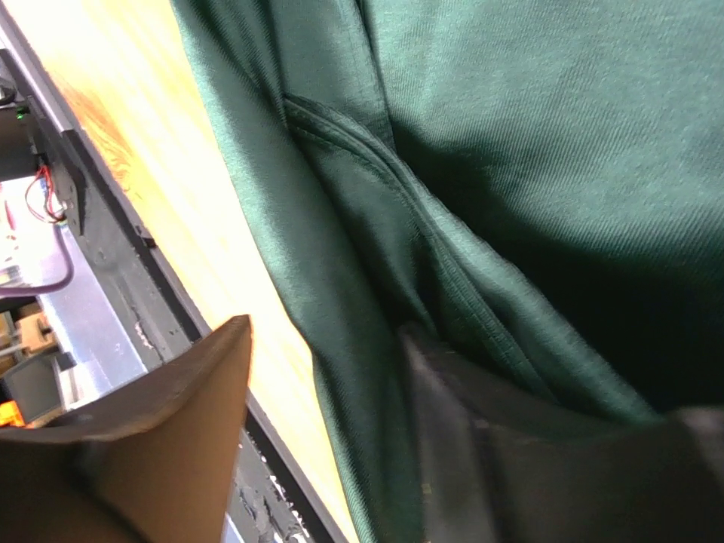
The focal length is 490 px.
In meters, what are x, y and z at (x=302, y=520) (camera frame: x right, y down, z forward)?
(-0.035, 0.144, 0.278)

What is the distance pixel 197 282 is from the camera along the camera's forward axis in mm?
280

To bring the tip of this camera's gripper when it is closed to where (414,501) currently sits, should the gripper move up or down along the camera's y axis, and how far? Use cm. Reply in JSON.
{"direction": "down", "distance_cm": 5.0}

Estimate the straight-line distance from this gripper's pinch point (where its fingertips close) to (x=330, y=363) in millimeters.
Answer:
15

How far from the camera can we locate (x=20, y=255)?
0.822 metres

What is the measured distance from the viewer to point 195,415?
0.091 meters

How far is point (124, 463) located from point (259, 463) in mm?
255

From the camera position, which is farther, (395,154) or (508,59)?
(395,154)

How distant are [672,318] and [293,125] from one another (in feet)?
0.359

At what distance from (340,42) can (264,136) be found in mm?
33

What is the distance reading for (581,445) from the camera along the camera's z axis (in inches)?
1.85

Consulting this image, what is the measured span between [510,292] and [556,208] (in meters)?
0.020

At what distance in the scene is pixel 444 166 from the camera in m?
0.123

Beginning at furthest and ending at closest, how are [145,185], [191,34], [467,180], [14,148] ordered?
[14,148] > [145,185] > [191,34] > [467,180]

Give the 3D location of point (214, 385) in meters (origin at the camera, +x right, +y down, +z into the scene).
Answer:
(-0.032, 0.025, 0.105)

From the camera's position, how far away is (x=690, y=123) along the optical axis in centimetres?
8.7

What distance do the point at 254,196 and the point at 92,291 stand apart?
1.416 ft

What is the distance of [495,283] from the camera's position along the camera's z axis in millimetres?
112

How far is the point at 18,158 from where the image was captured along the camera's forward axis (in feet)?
1.319

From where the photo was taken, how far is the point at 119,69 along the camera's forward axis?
265mm

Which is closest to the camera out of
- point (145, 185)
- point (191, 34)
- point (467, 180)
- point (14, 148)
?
point (467, 180)

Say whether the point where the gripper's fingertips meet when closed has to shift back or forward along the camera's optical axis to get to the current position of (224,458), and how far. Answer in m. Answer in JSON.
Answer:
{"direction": "back", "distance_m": 0.034}

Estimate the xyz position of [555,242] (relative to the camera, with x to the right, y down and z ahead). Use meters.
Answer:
(0.042, -0.006, 0.109)

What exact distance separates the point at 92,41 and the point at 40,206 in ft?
0.792

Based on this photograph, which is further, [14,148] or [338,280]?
[14,148]

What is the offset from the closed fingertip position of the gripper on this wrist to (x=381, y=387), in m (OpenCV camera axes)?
(0.016, 0.017, -0.009)

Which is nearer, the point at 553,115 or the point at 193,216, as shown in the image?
the point at 553,115
